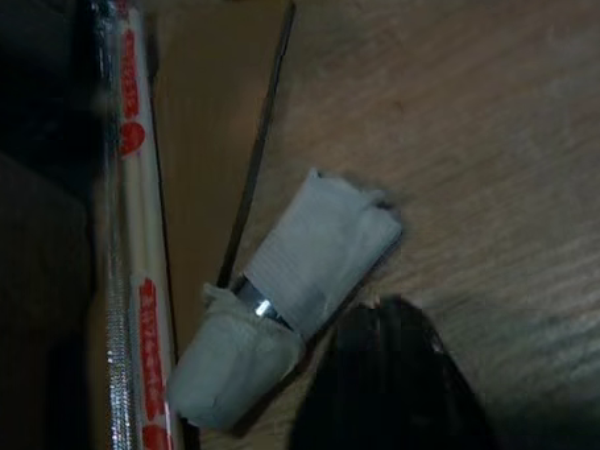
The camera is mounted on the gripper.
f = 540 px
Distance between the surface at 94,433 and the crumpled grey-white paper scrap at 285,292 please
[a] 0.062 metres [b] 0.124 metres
a
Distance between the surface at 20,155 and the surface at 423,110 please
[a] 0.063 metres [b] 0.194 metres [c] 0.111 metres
c
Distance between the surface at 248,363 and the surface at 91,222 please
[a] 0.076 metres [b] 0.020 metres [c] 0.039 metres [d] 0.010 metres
a
